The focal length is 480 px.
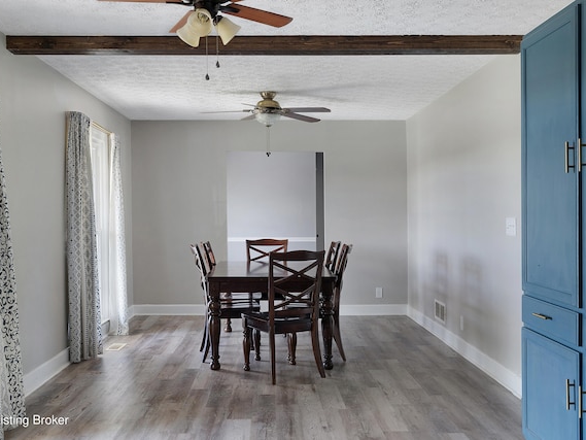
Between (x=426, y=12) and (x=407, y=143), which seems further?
(x=407, y=143)

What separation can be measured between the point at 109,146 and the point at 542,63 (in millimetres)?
4260

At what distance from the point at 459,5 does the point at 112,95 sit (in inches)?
133

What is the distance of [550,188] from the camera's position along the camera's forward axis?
86.5 inches

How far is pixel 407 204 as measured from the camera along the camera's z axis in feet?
20.2

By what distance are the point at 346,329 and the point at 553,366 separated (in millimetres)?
3240

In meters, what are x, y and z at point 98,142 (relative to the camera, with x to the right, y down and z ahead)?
(-2.04, -0.81, 4.95)

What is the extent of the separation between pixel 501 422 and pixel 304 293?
59.3 inches

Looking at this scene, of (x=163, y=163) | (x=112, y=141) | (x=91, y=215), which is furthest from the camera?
(x=163, y=163)

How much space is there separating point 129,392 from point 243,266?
1.62 metres

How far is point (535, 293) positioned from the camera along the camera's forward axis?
7.79 ft

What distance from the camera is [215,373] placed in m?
3.78

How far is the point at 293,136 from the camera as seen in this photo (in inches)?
241

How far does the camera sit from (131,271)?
6.01 meters

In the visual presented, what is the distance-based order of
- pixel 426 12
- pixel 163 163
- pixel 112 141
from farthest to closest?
pixel 163 163 > pixel 112 141 > pixel 426 12

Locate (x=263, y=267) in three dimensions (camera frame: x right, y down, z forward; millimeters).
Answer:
(-283, 448, 4510)

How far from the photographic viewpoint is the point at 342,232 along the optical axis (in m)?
6.14

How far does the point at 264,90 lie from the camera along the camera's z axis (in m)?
4.54

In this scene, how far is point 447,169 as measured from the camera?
15.4 ft

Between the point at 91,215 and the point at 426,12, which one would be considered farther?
the point at 91,215

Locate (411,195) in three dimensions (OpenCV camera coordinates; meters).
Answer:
(1.47, -0.31, 5.98)

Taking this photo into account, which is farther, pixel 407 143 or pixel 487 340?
pixel 407 143

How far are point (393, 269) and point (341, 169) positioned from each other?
1451mm
